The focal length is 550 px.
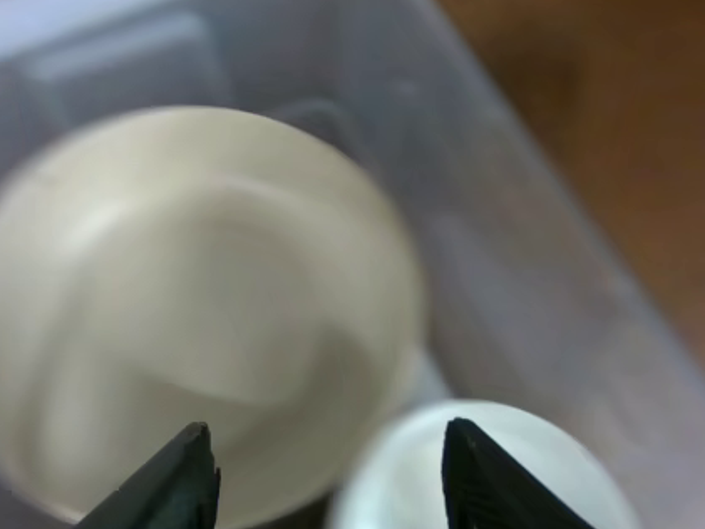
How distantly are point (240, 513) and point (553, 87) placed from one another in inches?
13.77

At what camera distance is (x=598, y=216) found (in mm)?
355

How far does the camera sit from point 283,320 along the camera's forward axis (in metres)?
0.287

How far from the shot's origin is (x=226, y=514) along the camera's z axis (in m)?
0.207

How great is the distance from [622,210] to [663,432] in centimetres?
17.1

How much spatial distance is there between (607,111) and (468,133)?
8.11 inches

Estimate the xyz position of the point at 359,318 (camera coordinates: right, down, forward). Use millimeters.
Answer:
(3, 27, 274)

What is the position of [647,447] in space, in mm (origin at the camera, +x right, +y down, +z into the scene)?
(130, 81, 244)

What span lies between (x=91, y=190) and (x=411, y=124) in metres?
0.169

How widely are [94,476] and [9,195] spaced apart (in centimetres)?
13.5

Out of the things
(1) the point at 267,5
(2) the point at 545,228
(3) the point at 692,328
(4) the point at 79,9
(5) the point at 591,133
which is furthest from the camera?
(5) the point at 591,133

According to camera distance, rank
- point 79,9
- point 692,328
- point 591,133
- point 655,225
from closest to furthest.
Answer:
point 79,9 → point 692,328 → point 655,225 → point 591,133

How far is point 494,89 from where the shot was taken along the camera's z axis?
396 mm

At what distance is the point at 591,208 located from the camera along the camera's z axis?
357mm

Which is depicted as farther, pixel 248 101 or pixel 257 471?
pixel 248 101

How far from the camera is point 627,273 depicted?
33.9cm

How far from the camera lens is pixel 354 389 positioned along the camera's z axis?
0.256 meters

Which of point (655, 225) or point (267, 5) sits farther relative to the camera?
point (655, 225)

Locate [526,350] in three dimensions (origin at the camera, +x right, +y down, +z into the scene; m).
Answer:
(0.093, 0.046, 0.295)

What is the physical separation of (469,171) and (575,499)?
0.482 feet

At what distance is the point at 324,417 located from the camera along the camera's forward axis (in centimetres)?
25.4

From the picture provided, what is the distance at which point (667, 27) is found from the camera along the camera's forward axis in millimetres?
426

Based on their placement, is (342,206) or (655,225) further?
(655,225)
